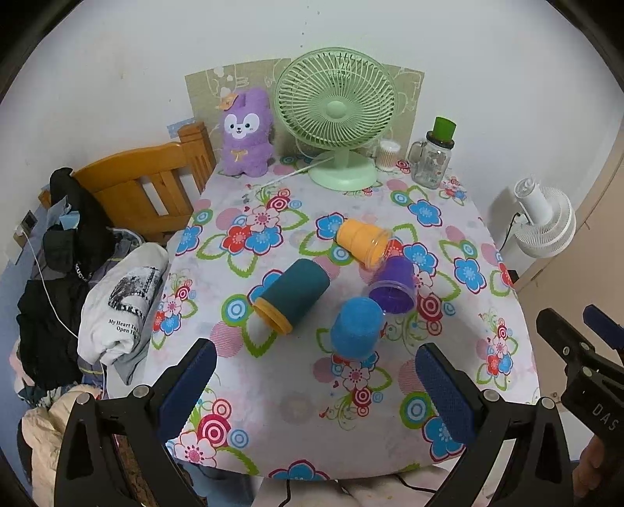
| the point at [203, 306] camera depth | 37 centimetres |
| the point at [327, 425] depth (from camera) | 28 centimetres |
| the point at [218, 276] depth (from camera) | 40 centimetres |
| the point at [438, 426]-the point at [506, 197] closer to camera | the point at [438, 426] |
